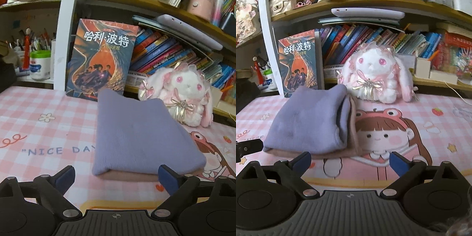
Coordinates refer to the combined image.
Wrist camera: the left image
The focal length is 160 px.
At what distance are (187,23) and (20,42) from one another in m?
0.674

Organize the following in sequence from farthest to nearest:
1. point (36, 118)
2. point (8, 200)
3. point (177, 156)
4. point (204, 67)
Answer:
point (204, 67) > point (36, 118) > point (177, 156) > point (8, 200)

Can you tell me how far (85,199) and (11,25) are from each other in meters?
0.866

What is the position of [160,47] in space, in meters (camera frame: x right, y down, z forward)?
(0.146, -0.243, 0.482)

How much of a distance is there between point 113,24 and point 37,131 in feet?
1.075

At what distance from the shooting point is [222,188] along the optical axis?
72mm

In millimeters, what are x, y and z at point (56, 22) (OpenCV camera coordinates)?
(-277, -445, 578)

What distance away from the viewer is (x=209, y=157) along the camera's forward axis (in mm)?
328

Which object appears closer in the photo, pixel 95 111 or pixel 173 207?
pixel 173 207

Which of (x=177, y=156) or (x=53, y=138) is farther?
(x=53, y=138)

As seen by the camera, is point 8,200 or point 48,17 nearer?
point 8,200

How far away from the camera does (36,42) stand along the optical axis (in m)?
0.517

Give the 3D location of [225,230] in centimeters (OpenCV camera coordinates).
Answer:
(4.2, 4.2, 3.7)

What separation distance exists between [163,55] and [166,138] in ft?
1.117

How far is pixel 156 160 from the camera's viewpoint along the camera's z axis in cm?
22.8

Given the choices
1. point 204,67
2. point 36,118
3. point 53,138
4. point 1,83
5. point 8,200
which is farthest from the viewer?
point 204,67

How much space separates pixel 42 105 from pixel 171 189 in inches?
14.53

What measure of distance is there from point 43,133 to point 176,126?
26.5 centimetres

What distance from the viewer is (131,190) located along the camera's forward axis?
0.221 meters

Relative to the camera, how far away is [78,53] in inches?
15.70

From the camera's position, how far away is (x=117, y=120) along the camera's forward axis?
28.0 cm

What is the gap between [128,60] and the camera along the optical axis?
391 millimetres

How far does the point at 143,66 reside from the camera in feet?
1.690
